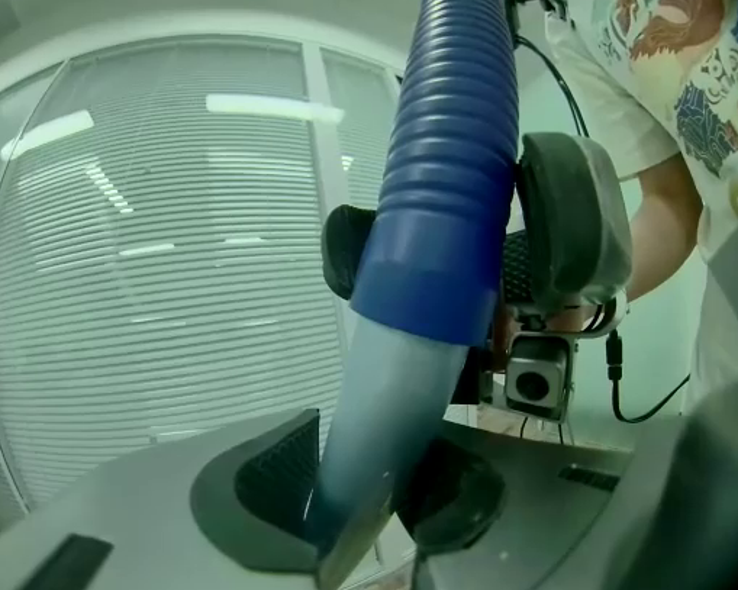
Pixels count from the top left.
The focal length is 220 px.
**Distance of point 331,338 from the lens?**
~61.8 cm

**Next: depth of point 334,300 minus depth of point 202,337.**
~19.7 cm

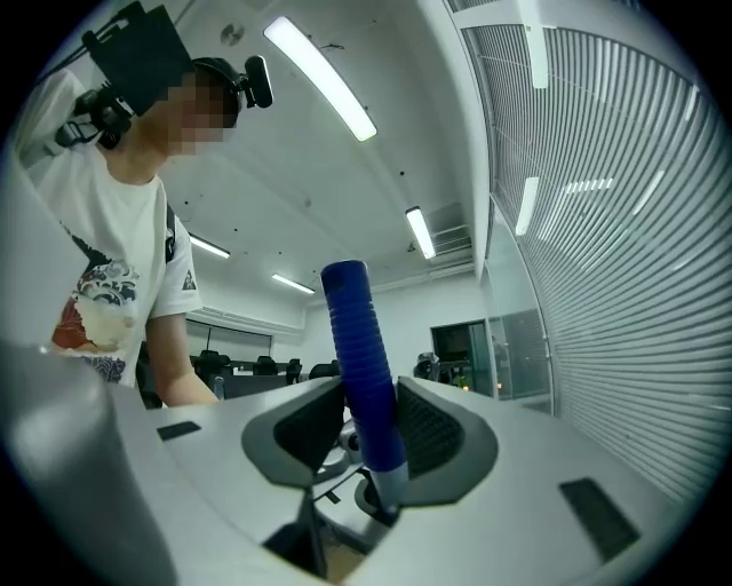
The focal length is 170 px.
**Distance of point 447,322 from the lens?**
~386.4 cm

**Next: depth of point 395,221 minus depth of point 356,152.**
~128.6 cm

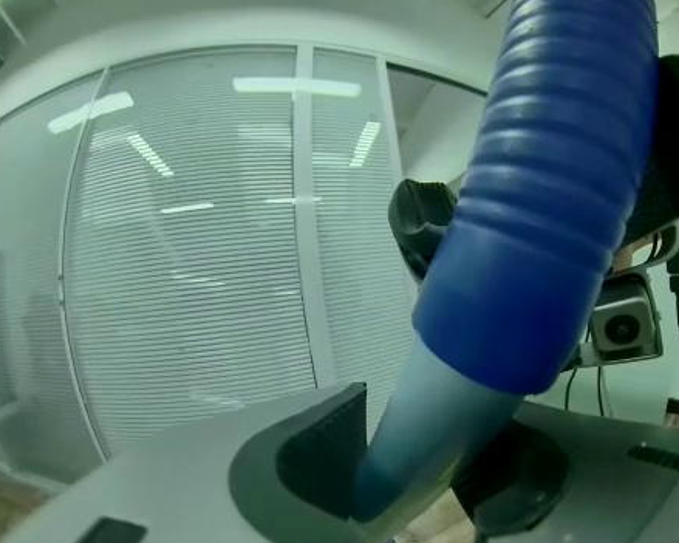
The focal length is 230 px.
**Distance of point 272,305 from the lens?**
~106.1 cm

